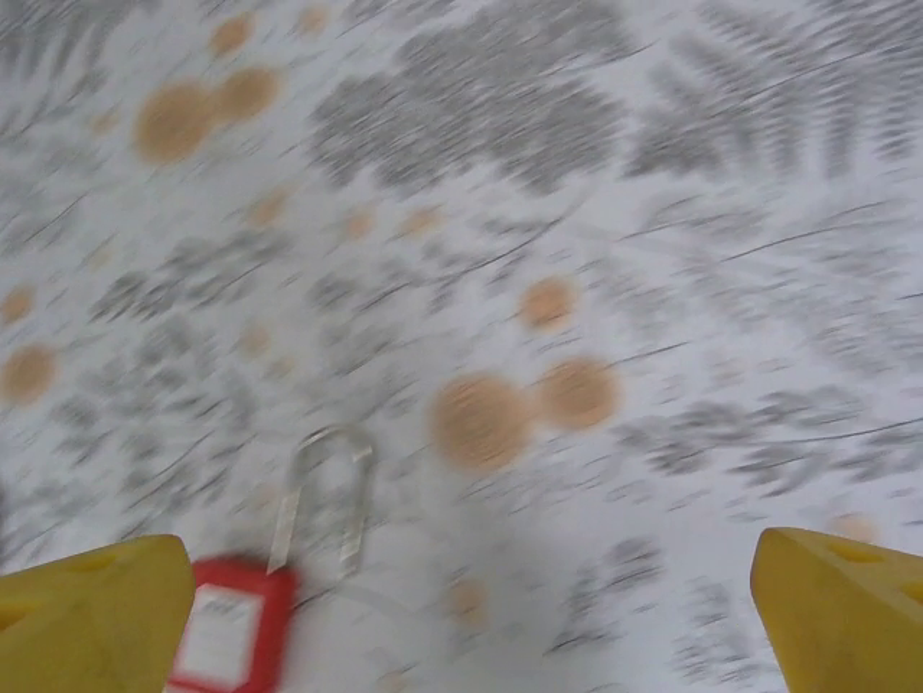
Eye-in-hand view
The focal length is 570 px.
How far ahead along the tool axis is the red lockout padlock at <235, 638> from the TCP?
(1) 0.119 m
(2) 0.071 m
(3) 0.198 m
(2)
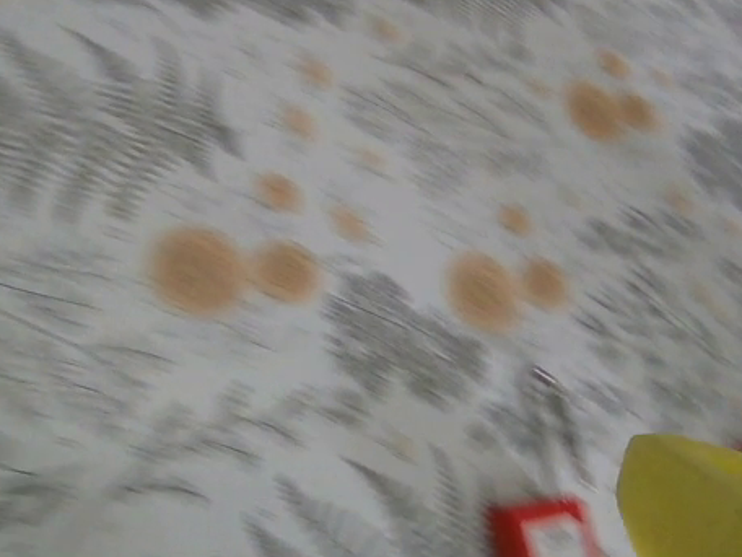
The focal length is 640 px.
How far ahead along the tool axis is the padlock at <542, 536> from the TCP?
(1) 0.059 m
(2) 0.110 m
(2)
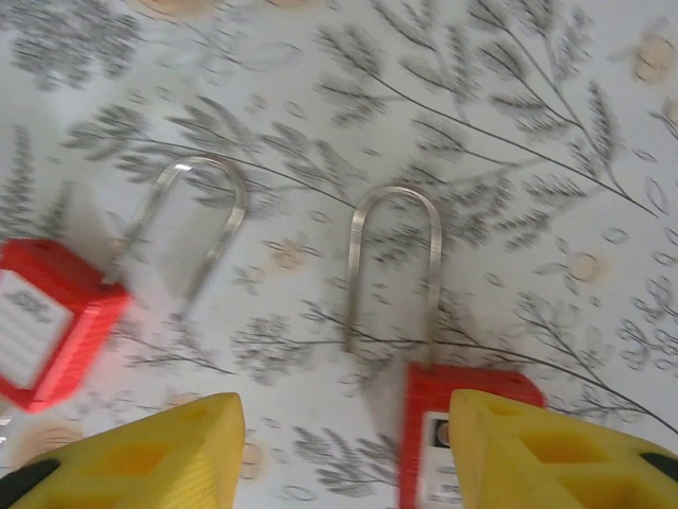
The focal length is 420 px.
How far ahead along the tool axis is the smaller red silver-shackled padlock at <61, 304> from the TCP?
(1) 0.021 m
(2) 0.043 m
(2)
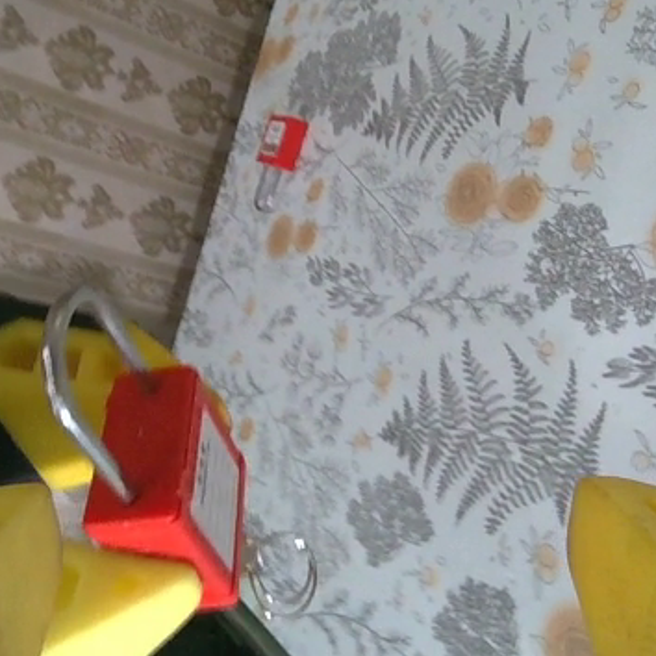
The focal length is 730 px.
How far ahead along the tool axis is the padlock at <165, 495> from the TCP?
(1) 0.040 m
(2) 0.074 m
(1)
